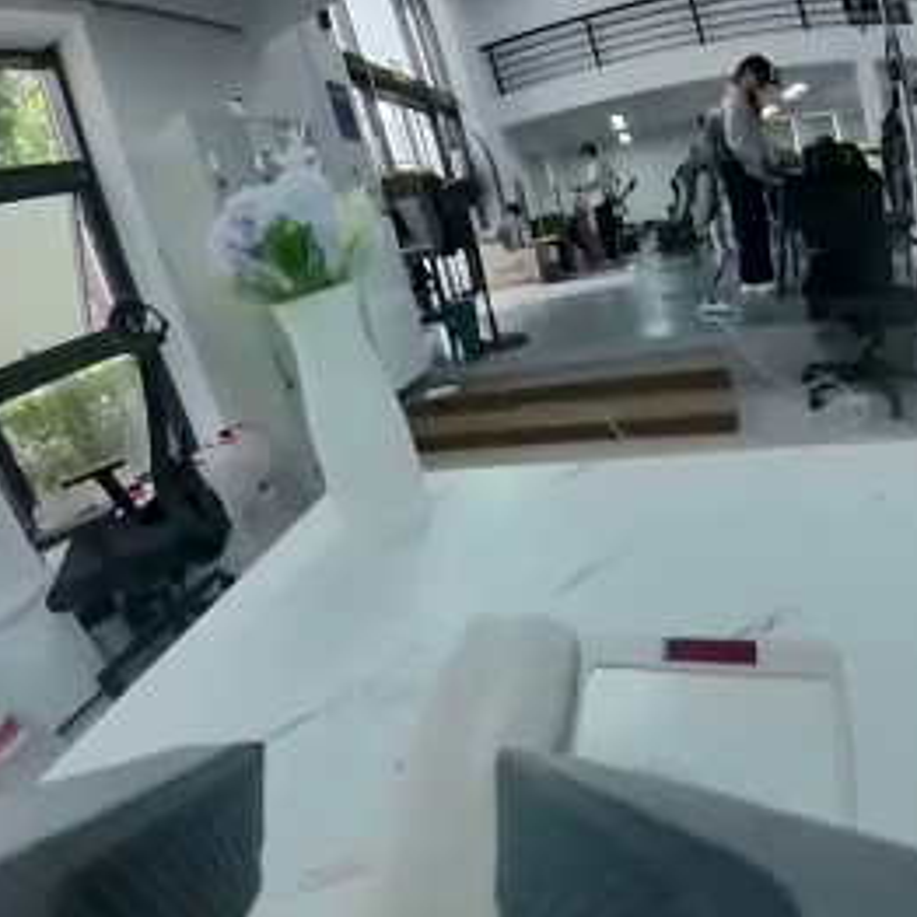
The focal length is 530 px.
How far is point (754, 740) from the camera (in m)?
0.16
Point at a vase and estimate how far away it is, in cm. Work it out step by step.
Location: (365, 453)
Edge pixels: (313, 294), (395, 540)
Apparent size = sqrt((395 - 313)**2 + (540 - 294)**2) = 259 px
Actual size ~ 23.2 cm
Distance from the camera = focal length * actual size / apparent size = 530 * 23.2 / 259 = 47.5 cm
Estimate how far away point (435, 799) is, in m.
0.17
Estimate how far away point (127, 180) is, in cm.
208.2
